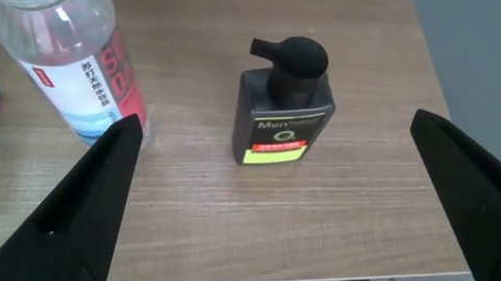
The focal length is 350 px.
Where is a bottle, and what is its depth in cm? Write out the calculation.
Pixel: (52, 14)
Opposite edges: (17, 60), (115, 20)
Apparent size = sqrt((115 - 17)^2 + (60 - 20)^2) = 106 px
Actual size: about 4.9 cm
Distance from the camera = focal length * actual size / apparent size = 350 * 4.9 / 106 = 16.2 cm
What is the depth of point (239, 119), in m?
0.268
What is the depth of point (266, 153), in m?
0.293
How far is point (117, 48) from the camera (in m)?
0.187
